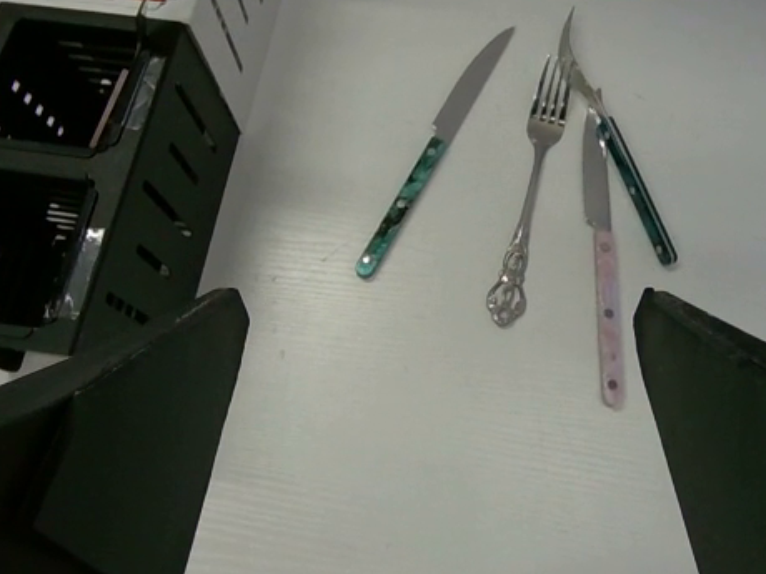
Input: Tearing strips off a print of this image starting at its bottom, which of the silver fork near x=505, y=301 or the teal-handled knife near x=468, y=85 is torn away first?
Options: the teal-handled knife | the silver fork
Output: the silver fork
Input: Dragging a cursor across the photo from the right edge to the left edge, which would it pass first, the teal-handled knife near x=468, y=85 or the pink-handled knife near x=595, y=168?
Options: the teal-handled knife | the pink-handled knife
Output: the pink-handled knife
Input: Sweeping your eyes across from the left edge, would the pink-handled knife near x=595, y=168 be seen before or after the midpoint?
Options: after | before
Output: after
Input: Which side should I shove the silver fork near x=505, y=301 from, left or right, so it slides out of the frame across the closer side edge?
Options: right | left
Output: left
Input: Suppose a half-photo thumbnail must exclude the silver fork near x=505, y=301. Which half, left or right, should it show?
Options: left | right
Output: left
